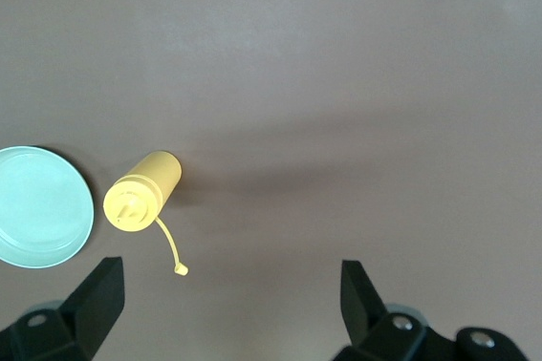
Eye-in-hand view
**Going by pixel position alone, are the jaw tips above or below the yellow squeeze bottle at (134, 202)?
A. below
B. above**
A.

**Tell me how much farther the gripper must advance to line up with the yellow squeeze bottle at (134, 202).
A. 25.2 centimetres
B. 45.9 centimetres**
A.

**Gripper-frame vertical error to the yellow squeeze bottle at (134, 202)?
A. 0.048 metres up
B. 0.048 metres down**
B.

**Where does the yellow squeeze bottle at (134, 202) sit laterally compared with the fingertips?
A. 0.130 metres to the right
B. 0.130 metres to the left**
B.

